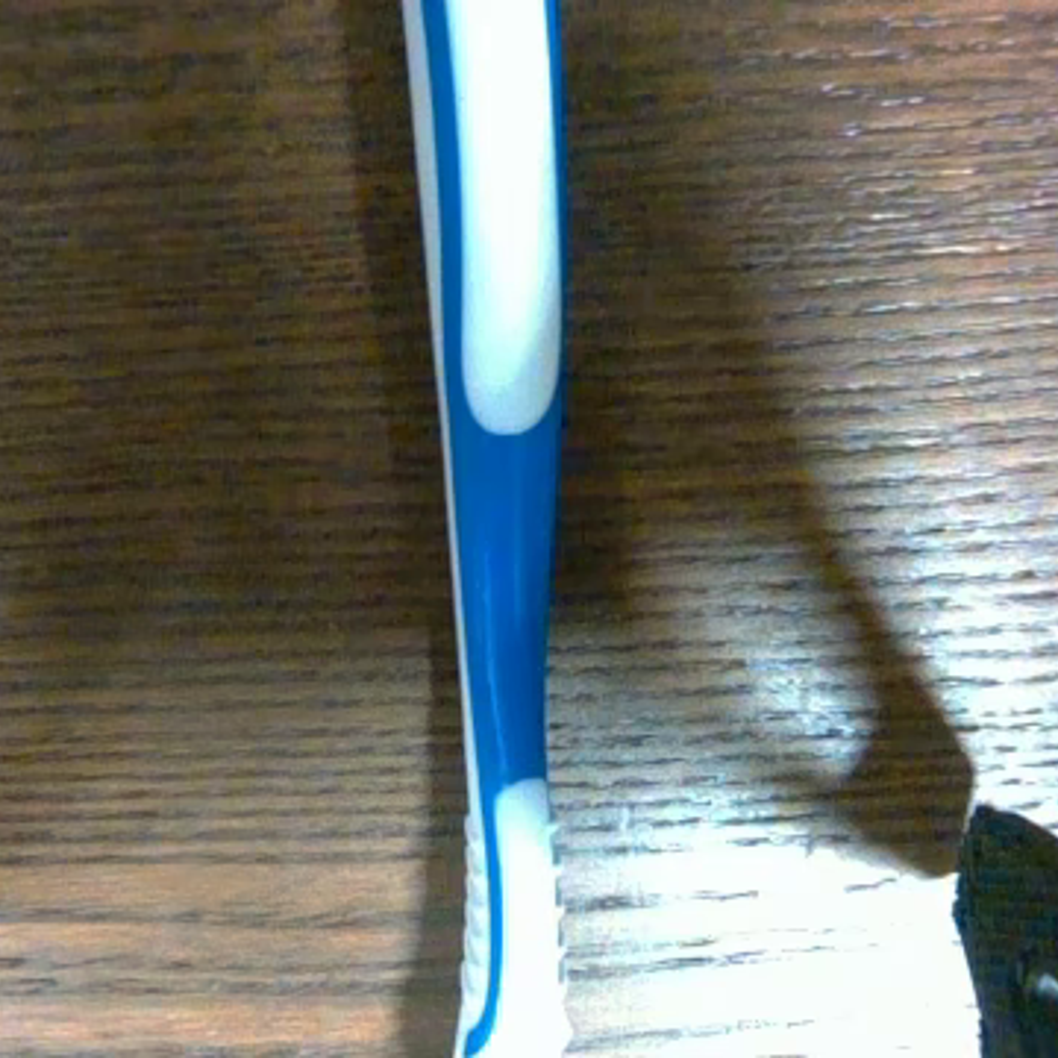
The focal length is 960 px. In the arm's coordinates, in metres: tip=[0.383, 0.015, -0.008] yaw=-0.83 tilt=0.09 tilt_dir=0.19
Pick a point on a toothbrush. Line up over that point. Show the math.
Toothbrush: pixel (480, 42)
Where the gripper would land: (431, 852)
Gap right in the image ≈ 0.003 m
Gap up in the image ≈ 0.073 m
Image right, in the arm's axes = (cos(yaw), sin(yaw)) = (cos(-0.83), sin(-0.83)) = (0.675, -0.738)
Image up, in the arm's axes = (-sin(yaw), cos(yaw)) = (0.738, 0.675)
Move = gap right × image right + gap up × image up = 0.003 × (0.675, -0.738) + 0.073 × (0.738, 0.675) = (0.056, 0.047) m
Target = tip + move = (0.383, 0.015) + (0.056, 0.047) = (0.439, 0.062) m
Distance to move = √(0.056² + 0.047²) = 0.073 m
Lined up before moving (within 0.02 m)? 0.073 ≥ 0.02, so no
